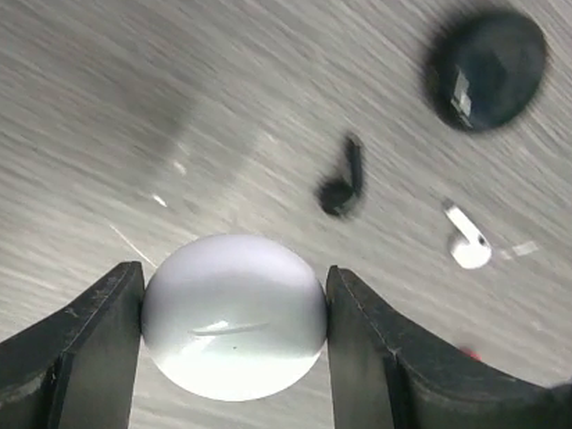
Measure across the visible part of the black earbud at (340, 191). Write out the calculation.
Real span ≈ 2.8 cm
Edge pixels: (328, 214), (362, 152)
Apparent span = √((362 - 328)² + (214 - 152)²) = 71 px
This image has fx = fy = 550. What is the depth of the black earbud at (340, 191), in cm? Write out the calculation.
Distance from the camera = focal length · real span / apparent span = 550 · 2.8 / 71 = 21.7 cm
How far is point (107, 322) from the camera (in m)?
0.11
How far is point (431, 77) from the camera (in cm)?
21.4
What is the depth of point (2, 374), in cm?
7.4
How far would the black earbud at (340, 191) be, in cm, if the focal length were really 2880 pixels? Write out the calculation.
Distance from the camera = focal length · real span / apparent span = 2880 · 2.8 / 71 = 113.6 cm
